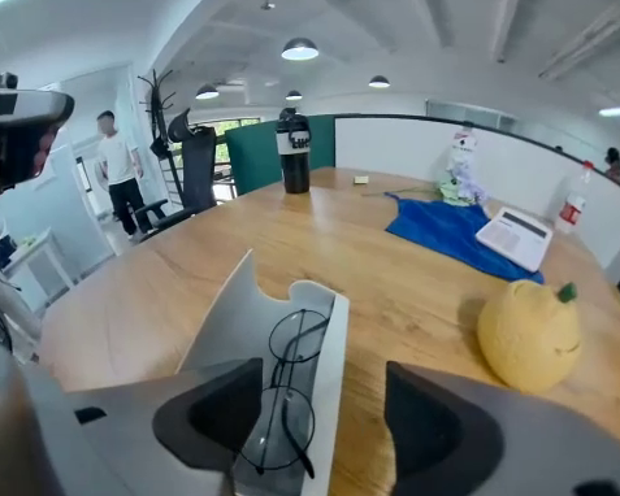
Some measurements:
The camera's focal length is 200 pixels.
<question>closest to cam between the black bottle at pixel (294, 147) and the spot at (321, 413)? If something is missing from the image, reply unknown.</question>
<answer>The spot at (321, 413).</answer>
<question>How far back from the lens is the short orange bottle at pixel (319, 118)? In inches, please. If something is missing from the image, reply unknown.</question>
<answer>unknown</answer>
